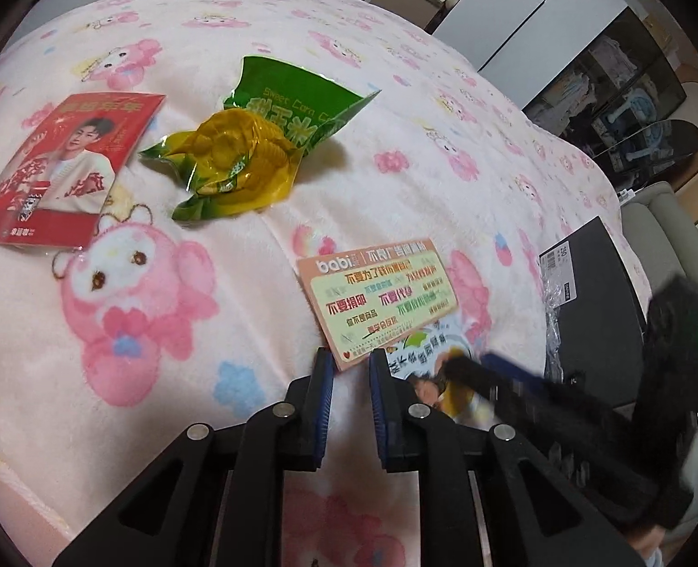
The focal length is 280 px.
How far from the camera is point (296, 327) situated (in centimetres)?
12.0

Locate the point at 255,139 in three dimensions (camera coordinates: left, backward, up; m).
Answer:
(0.047, -0.122, 0.072)

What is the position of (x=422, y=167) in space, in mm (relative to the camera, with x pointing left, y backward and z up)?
(-63, -220, 99)

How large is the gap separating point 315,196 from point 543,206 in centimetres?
42.2

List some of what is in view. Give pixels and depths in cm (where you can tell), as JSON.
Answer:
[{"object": "black box", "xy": [592, 307]}, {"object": "yellow toy", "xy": [446, 379], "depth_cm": 14.4}, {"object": "white cabinet", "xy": [509, 24]}, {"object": "red photo card", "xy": [62, 170]}, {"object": "pink blanket", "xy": [395, 193], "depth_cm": 19.0}, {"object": "orange-bordered card", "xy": [377, 302], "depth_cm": 14.4}]

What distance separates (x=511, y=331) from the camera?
0.625ft

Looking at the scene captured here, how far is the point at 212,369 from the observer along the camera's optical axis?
88mm

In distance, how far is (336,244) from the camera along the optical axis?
0.491 feet

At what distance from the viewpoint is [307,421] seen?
0.075m

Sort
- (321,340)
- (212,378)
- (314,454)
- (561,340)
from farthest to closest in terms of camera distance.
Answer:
1. (561,340)
2. (321,340)
3. (212,378)
4. (314,454)

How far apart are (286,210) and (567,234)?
528 millimetres

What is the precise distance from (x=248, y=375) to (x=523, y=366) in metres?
0.196

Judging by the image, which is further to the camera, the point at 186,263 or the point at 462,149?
the point at 462,149

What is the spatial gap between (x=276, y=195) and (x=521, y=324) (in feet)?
0.689

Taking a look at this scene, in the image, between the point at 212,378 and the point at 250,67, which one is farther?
the point at 250,67

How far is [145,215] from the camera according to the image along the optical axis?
0.096 meters

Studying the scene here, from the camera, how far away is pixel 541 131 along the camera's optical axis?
737 millimetres

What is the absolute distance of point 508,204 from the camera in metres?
0.284
